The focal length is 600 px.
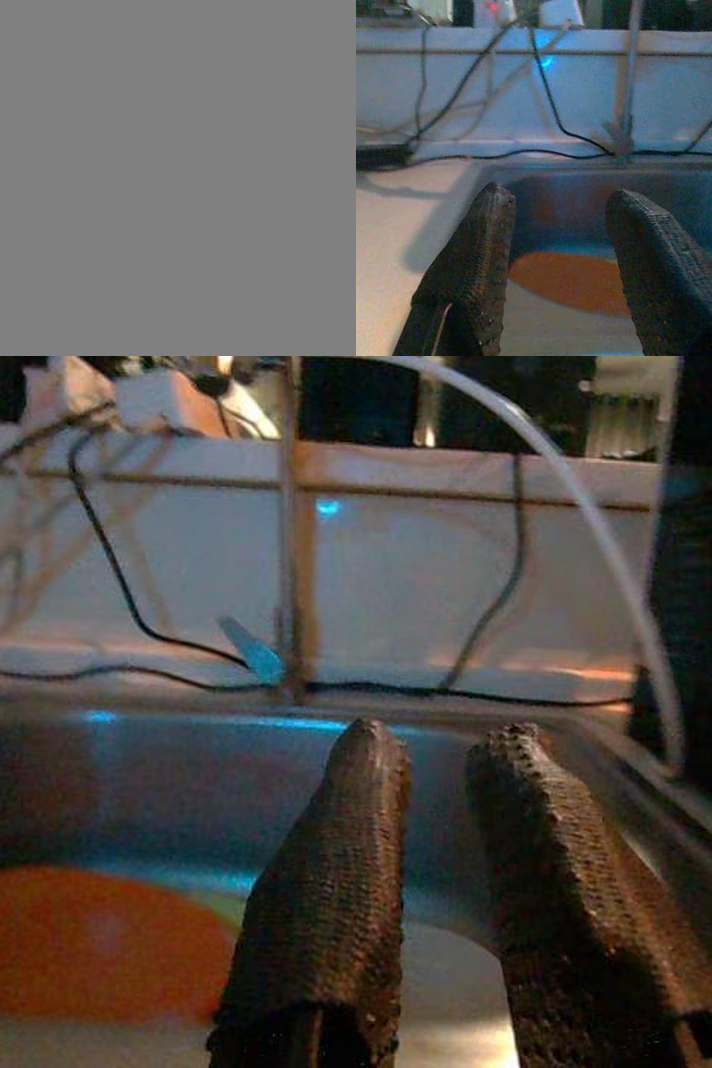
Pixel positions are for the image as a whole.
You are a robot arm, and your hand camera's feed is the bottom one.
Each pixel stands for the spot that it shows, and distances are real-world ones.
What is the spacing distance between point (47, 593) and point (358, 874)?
632 millimetres

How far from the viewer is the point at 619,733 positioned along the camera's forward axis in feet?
1.52

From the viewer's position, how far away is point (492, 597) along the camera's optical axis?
1.848 feet

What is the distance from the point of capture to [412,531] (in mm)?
549

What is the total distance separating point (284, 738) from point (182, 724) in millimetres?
90

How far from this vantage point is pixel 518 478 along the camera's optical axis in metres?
0.51

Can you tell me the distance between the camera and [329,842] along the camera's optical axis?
0.07 meters

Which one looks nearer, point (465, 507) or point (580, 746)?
point (580, 746)

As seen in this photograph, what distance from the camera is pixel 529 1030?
2.65 inches

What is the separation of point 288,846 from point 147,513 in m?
0.56

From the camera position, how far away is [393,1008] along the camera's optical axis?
0.06 m

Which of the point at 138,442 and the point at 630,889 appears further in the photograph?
the point at 138,442

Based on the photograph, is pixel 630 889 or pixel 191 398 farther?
pixel 191 398

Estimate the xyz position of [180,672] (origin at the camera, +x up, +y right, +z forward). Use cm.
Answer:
(3.9, -17.7, 61.4)

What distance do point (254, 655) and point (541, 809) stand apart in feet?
1.59

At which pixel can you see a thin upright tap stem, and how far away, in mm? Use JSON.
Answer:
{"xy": [291, 520], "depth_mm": 525}

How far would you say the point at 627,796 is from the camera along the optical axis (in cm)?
35.8

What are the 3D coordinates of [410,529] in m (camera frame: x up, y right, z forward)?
(0.170, 0.051, 0.548)
